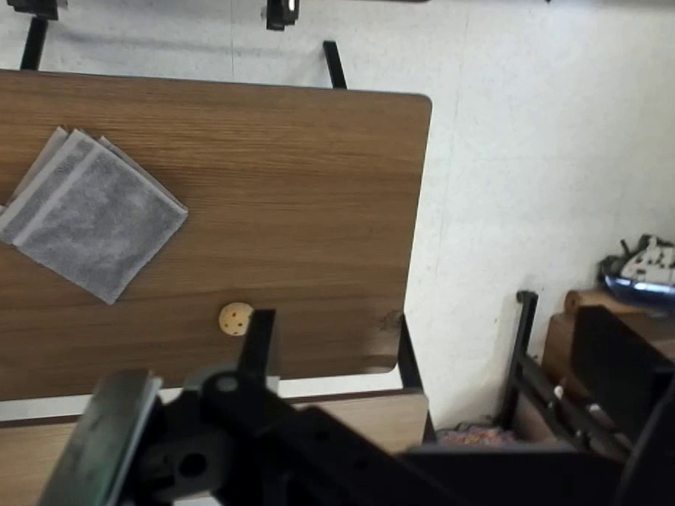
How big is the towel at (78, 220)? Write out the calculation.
True span: about 17.9 cm
Opposite edges: (40, 264), (132, 159)
Span in the image = sqrt((132 - 40)^2 + (264 - 159)^2) = 140 px
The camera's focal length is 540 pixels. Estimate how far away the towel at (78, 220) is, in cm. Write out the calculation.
Distance from the camera = focal length * true span / span in the image = 540 * 17.9 / 140 = 69.0 cm
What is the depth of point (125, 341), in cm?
77.1
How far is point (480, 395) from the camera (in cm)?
198.6
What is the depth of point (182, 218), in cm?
69.9
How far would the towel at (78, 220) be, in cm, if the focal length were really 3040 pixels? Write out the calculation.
Distance from the camera = focal length * true span / span in the image = 3040 * 17.9 / 140 = 388.7 cm
